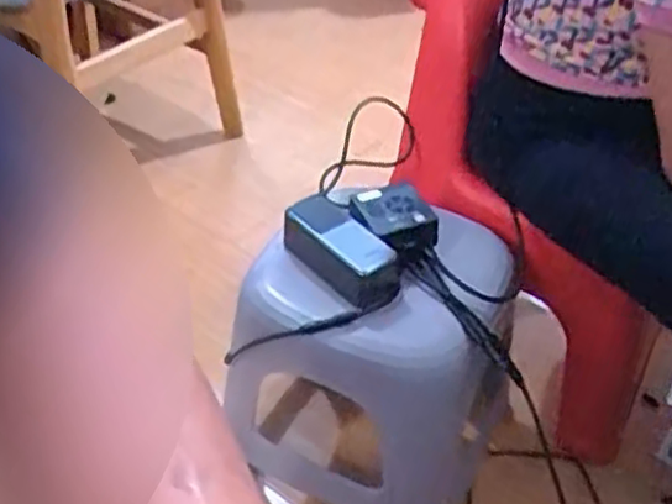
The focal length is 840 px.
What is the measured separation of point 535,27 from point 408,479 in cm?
53.2

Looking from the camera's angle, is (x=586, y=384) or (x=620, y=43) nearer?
(x=620, y=43)

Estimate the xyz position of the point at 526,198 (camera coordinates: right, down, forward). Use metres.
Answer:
(0.265, -0.075, 1.159)

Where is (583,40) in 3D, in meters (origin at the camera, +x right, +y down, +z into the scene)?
(0.268, -0.229, 0.903)

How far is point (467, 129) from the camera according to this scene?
46.42 inches

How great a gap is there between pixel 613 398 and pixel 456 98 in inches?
18.21

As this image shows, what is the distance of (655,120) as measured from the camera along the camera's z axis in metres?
0.85

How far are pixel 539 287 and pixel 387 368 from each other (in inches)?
11.32

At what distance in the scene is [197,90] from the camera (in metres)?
1.82

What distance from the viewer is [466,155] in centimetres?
120.9

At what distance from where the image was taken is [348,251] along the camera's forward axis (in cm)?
89.9

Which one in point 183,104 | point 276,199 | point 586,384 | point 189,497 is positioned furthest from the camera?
point 183,104

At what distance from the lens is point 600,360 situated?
103.5 centimetres

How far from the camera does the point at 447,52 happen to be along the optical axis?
1210 millimetres

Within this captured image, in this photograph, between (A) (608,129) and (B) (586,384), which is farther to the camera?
(B) (586,384)

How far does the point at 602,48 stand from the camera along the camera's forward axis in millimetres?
872

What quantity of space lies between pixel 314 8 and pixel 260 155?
0.65 metres

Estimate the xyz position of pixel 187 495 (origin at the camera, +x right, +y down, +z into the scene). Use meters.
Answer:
(-0.042, 0.069, 0.236)

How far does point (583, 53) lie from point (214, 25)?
957 millimetres

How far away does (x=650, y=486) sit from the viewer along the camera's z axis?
1.07 metres

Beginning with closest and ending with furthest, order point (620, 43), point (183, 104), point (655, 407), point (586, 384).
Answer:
point (620, 43) < point (586, 384) < point (655, 407) < point (183, 104)

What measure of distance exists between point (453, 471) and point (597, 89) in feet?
1.59

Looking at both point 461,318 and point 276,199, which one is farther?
point 276,199
